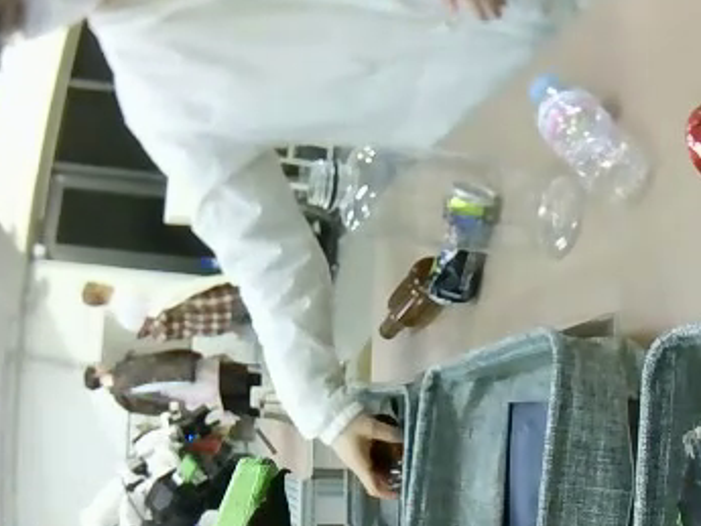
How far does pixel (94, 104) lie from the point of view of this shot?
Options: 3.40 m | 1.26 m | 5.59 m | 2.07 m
5.59 m
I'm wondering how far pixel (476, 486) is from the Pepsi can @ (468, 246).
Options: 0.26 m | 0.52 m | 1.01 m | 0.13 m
0.26 m
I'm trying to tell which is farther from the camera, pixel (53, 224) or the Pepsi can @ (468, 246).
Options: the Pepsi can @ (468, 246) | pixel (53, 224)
pixel (53, 224)
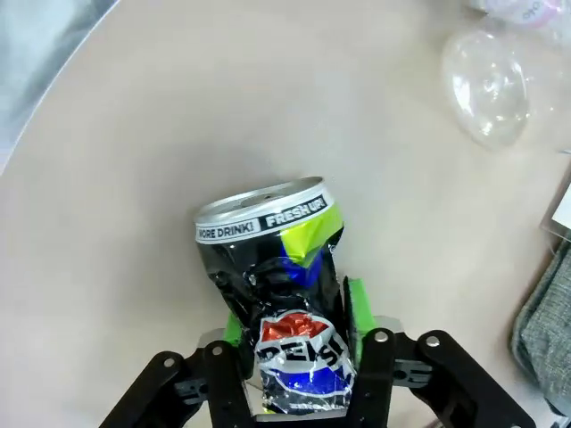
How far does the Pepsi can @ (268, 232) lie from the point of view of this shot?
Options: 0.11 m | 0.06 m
0.11 m
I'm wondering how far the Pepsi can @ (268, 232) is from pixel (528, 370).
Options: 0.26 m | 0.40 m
0.26 m
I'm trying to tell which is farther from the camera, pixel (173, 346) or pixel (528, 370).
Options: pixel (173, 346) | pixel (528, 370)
pixel (528, 370)
